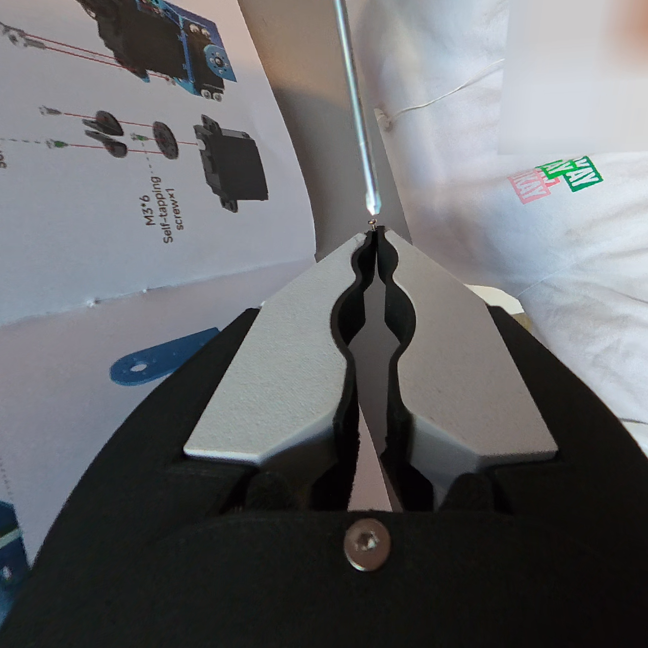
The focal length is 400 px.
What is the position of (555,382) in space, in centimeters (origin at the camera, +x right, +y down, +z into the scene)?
(4.5, 1.1, 7.3)

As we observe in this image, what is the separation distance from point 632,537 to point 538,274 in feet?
0.90

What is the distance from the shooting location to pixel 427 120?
278 millimetres

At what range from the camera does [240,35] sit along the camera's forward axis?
0.14m

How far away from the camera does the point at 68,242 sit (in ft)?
0.29

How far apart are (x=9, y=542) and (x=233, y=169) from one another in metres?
0.10

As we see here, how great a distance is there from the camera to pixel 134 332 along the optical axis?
0.10 m

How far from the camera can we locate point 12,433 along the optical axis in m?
0.08

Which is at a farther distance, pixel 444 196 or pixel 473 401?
pixel 444 196

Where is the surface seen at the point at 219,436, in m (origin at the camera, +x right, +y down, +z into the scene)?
(-0.017, 0.018, 0.074)

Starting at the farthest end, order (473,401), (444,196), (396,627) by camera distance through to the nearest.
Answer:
(444,196), (473,401), (396,627)

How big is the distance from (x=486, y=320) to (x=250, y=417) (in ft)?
0.18

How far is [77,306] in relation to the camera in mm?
89

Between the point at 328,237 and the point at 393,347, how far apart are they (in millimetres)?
60

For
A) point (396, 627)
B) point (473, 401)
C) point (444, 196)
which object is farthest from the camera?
point (444, 196)

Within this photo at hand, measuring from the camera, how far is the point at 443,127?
273 mm

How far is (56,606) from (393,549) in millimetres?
42

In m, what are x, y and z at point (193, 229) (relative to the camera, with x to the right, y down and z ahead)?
(-0.035, -0.027, 0.112)

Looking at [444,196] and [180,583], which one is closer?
[180,583]

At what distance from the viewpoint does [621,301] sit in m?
0.24

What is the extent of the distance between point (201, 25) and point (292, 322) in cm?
10.9

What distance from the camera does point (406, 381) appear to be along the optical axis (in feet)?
0.26
